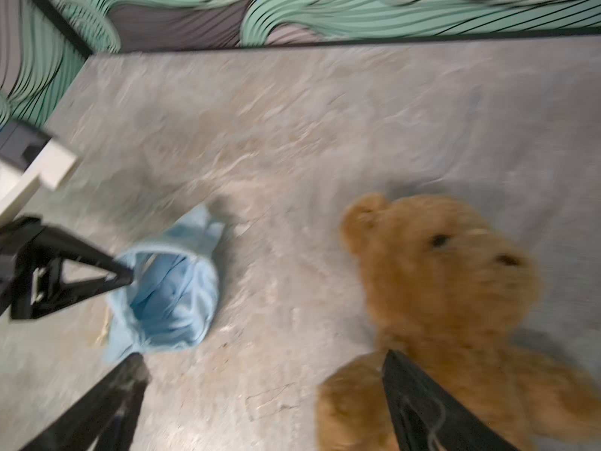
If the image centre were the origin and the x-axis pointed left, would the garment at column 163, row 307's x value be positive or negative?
positive
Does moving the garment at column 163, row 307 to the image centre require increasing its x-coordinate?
yes
